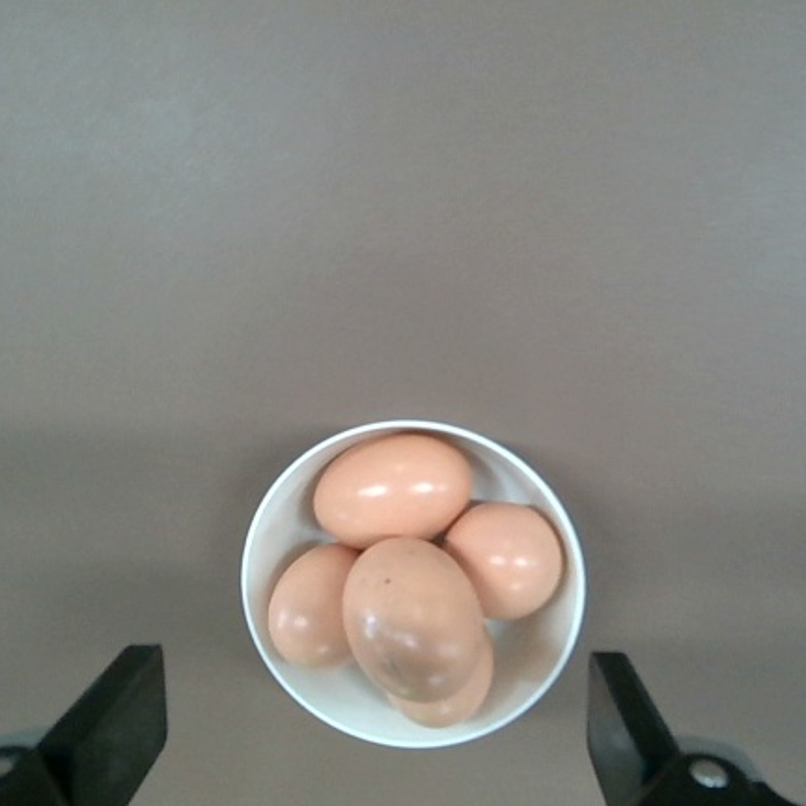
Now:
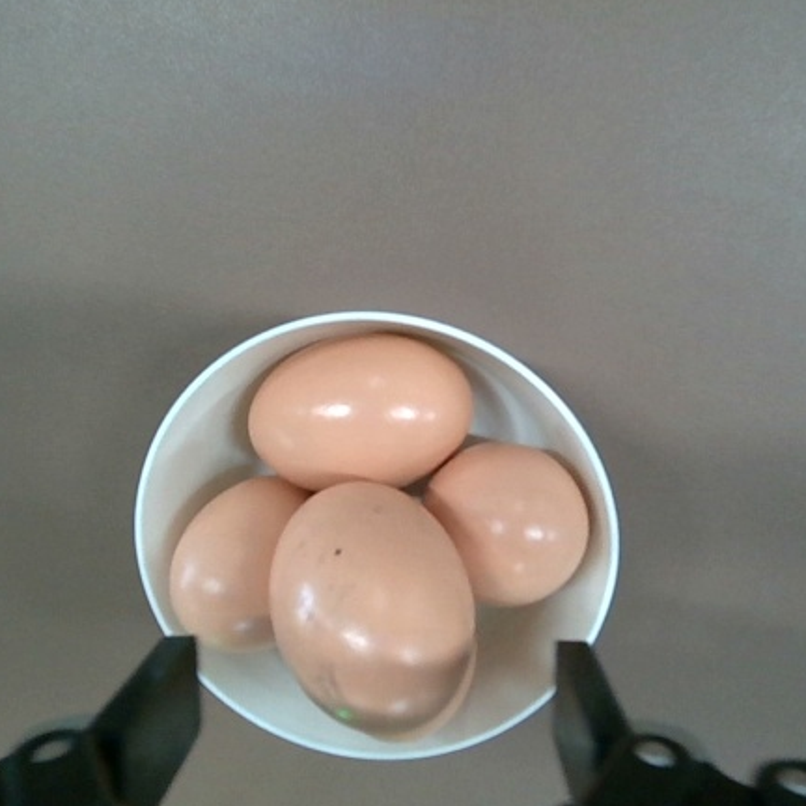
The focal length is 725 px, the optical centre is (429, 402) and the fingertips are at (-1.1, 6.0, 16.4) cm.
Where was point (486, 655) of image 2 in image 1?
[497, 655]
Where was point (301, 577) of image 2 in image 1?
[364, 603]
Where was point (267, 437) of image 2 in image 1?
[328, 514]
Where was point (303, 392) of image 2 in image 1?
[350, 480]
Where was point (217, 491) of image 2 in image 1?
[295, 558]
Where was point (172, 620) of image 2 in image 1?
[272, 651]
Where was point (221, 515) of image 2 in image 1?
[300, 574]
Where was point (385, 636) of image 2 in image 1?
[425, 639]
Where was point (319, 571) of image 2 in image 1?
[377, 597]
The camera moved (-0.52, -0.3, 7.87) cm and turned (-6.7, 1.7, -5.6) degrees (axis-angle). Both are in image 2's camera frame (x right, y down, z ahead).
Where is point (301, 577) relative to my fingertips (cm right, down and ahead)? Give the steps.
In image 1: (364, 603)
Lens distortion: small
With the camera's turn undone = (364, 603) rotated by (6.7, -1.7, 5.6) degrees = (329, 507)
Disparity in y = 507 - 577 = -70 px
Pixels from centre = 507 - 402 = 105 px
Depth = (focal length * move down - pixels from centre * move ahead) / disparity = (725 * (-0.3) - 105 * 7.87) / (-70) = (-217.5 - 826.35) / (-70) = -1043.85 / (-70) = 14.9 cm
Right of the camera = (x - centre x) * depth / focal length = (301 - 429) * 14.9 / 725 = -2.6 cm
Down from the camera = (y - centre y) * depth / focal length = (577 - 402) * 14.9 / 725 = 3.6 cm
From the fingertips = (right, down, depth) - fingertips = (-2.6, 3.6, 14.9) - (-1.1, 6.0, 16.4) = (-1.5, -2.4, -1.5) cm
Between the fingers? no
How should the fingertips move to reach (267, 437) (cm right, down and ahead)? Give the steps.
In image 1: (328, 514)
Lens distortion: small
With the camera's turn undone = (328, 514) rotated by (6.7, -1.7, 5.6) degrees = (301, 417)
Disparity in x = 301 - 267 = 34 px
Pixels from centre = 301 - 429 = -128 px
Depth = (focal length * move right - pixels from centre * move ahead) / disparity = (725 * (-0.52) - (-128) * 7.87) / 34 = (-377 - (-1007.36)) / 34 = 630.36 / 34 = 18.5 cm
Right of the camera = (x - centre x) * depth / focal length = (267 - 429) * 18.5 / 725 = -4.1 cm
Down from the camera = (y - centre y) * depth / focal length = (437 - 402) * 18.5 / 725 = 0.9 cm
From the fingertips = (right, down, depth) - fingertips = (-4.1, 0.9, 18.5) - (-1.1, 6.0, 16.4) = (-3.0, -5.1, 2.1) cm
Between the fingers? no
